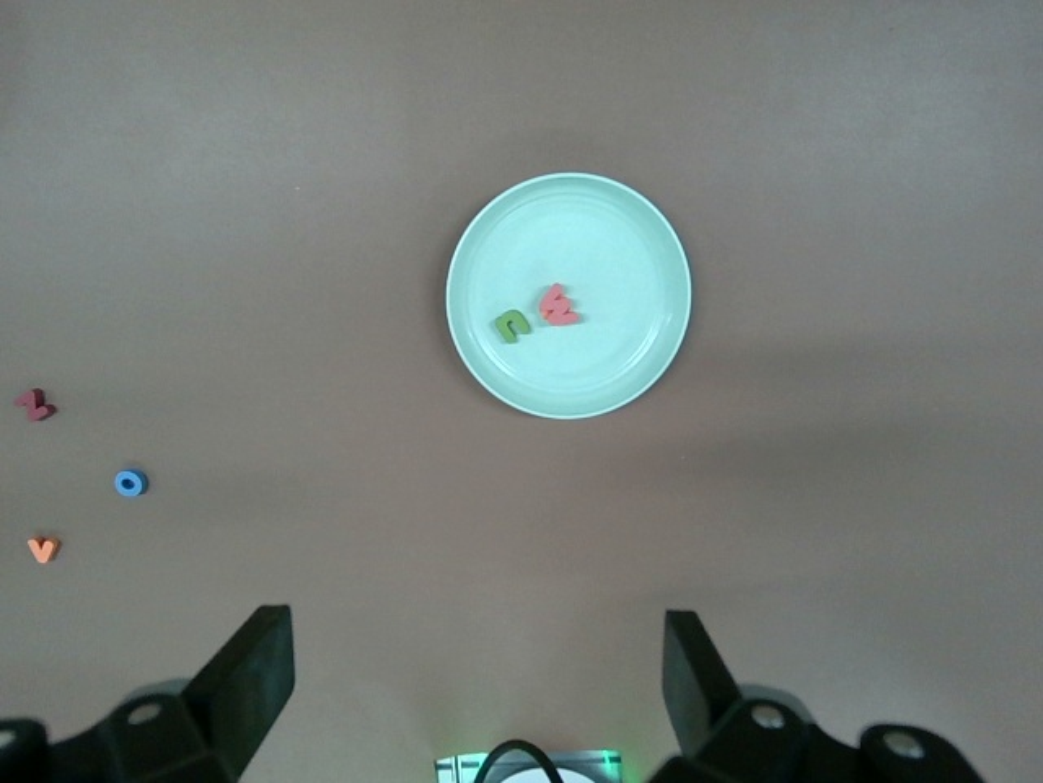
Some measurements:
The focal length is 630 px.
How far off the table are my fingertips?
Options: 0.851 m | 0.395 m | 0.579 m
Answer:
0.395 m
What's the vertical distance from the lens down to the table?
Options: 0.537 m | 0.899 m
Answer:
0.537 m
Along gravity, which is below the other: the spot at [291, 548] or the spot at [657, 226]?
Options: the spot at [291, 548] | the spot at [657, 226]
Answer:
the spot at [291, 548]
